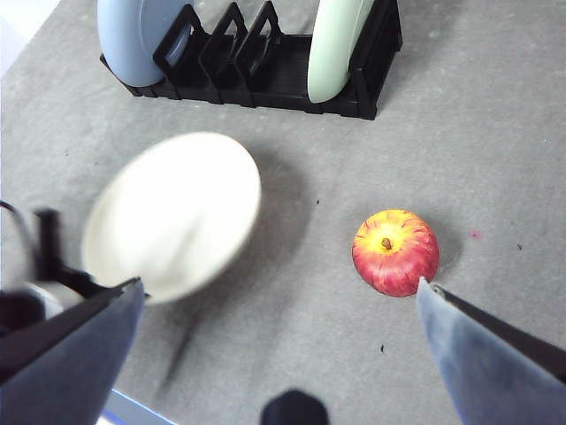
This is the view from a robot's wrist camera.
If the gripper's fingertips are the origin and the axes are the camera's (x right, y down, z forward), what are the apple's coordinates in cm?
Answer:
(8.6, 0.2, 19.2)
